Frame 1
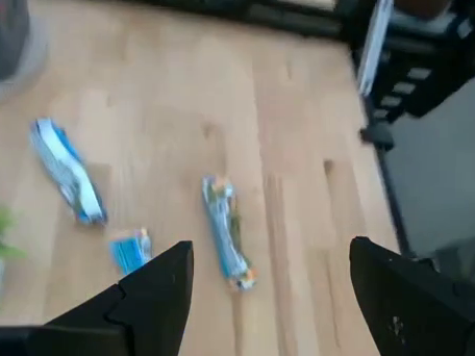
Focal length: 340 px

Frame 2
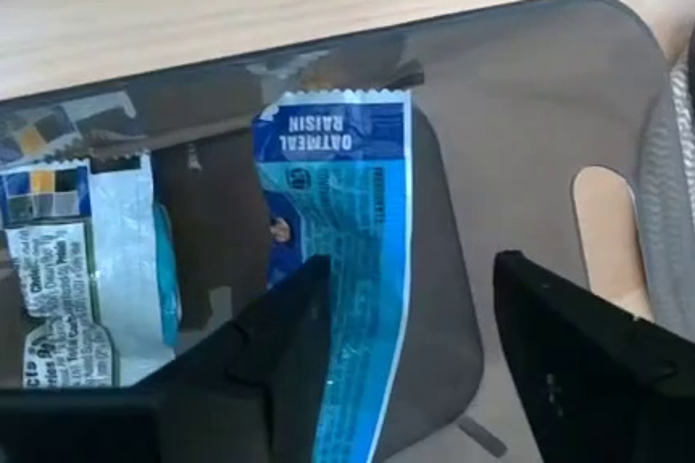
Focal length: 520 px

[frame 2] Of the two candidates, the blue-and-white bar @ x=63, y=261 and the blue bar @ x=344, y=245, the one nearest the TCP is the blue bar.
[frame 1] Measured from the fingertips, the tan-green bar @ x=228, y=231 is 26.6 cm away.
